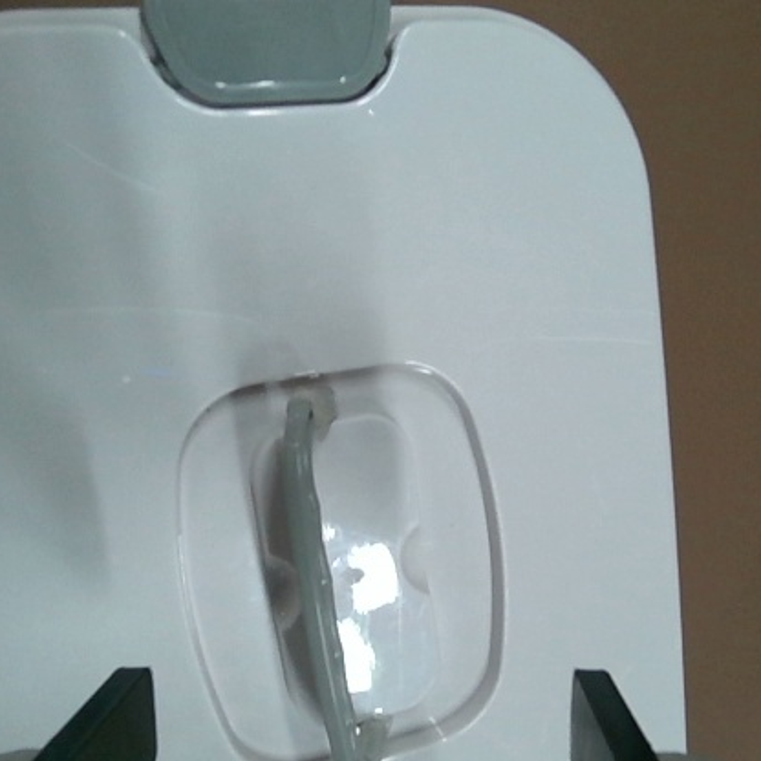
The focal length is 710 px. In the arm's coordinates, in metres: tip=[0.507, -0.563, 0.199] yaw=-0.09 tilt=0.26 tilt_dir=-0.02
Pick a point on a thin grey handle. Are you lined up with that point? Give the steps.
Thin grey handle: at (357, 741)
Where the gripper would land: (320, 618)
Gap right in the image ≈ 0.011 m
Gap up in the image ≈ -0.044 m
Image right, in the arm's axes = (cos(yaw), sin(yaw)) = (cos(-0.09), sin(-0.09)) = (0.996, -0.090)
Image up, in the arm's axes = (-sin(yaw), cos(yaw)) = (0.090, 0.996)
Move = gap right * image right + gap up * image up = 0.011 * (0.996, -0.090) + (-0.044) * (0.090, 0.996) = (0.007, -0.045) m
Target = tip + move = (0.507, -0.563) + (0.007, -0.045) = (0.514, -0.608) m
Length of the move = sqrt(0.007^2 + (-0.045)^2) = 0.046 m
Lined up (within 0.02 m)? 0.046 >= 0.02, so no
